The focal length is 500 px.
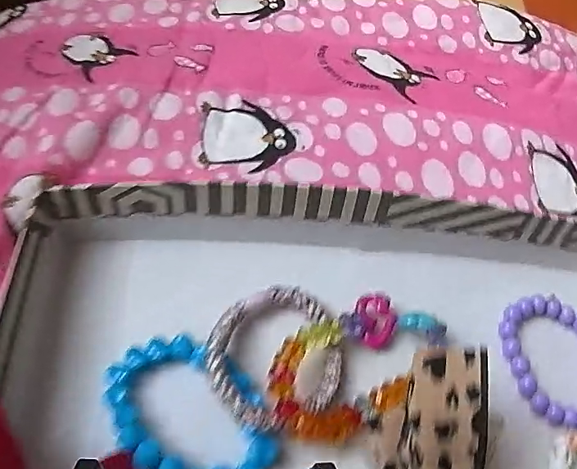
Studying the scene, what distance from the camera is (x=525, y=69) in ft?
1.079

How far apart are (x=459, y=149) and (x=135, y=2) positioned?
0.249m

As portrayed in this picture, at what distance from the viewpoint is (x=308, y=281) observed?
0.217m

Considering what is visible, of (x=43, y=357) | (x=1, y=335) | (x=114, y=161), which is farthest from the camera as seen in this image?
(x=114, y=161)

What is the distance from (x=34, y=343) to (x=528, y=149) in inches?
11.31

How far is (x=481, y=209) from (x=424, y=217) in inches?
1.06

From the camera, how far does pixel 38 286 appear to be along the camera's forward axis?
184 mm

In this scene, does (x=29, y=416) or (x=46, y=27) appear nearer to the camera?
(x=29, y=416)

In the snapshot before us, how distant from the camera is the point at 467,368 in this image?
0.479 feet

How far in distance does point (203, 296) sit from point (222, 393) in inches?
1.96

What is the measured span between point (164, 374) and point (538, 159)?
25.1 centimetres

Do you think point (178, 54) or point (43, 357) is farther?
point (178, 54)

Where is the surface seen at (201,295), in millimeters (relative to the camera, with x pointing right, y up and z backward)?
(-36, -25, -207)

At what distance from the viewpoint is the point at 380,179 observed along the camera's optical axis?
0.872 ft

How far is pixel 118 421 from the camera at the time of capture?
0.161 m

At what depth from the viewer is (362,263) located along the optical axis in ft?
0.745

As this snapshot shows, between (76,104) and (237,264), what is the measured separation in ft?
0.467

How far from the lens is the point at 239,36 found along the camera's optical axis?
327 millimetres

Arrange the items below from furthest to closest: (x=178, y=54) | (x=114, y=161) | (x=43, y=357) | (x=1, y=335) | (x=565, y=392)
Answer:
(x=178, y=54)
(x=114, y=161)
(x=565, y=392)
(x=43, y=357)
(x=1, y=335)

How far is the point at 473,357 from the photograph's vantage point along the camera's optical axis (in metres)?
0.148

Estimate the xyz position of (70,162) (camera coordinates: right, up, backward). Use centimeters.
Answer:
(-10.9, 4.1, -24.2)

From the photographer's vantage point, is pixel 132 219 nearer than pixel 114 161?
Yes

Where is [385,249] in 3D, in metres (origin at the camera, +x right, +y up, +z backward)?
(0.045, -0.006, -0.232)
